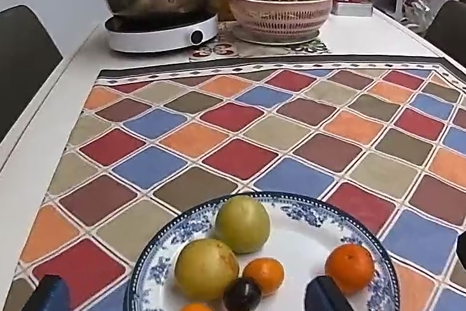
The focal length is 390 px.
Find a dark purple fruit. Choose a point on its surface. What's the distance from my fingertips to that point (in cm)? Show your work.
Where the fingertips would meet: at (186, 281), depth: about 13.1 cm
Dark purple fruit: at (242, 294), depth: about 26.2 cm
Forward = object depth - fingertip depth = 26.2 - 13.1 = 13.1 cm
Right of the fingertips: about 3.9 cm
Down from the fingertips: about 4.4 cm
Distance = sqrt(forward^2 + right^2 + down^2) = sqrt(13.1^2 + 3.9^2 + 4.4^2) = 14.4 cm
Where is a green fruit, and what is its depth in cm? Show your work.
Location: (242, 219)
Opposite edges: (222, 205), (264, 242)
Apparent size = sqrt((264 - 222)^2 + (242 - 205)^2) = 56 px
Actual size: about 4.8 cm
Distance from the camera = focal length * actual size / apparent size = 390 * 4.8 / 56 = 33.4 cm
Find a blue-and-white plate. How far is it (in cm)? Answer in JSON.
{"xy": [310, 228], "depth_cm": 34.4}
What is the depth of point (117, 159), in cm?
48.1
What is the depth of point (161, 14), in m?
0.730
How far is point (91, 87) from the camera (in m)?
0.674
